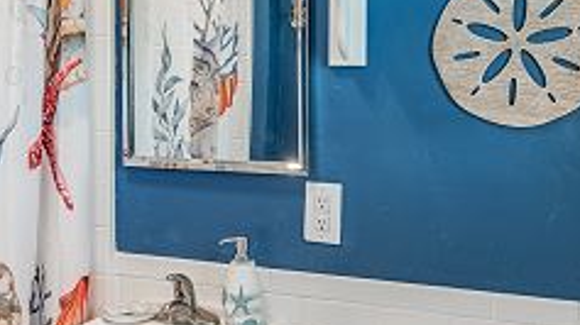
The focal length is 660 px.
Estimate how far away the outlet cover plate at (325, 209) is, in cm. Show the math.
Edge pixels: (324, 182), (321, 244)
True size ≈ 13.3 cm
Size in pixels = √((324 - 321)² + (244 - 182)²) = 62 px
Distance from the camera = focal length · true size / size in pixels = 660 · 13.3 / 62 = 141.6 cm
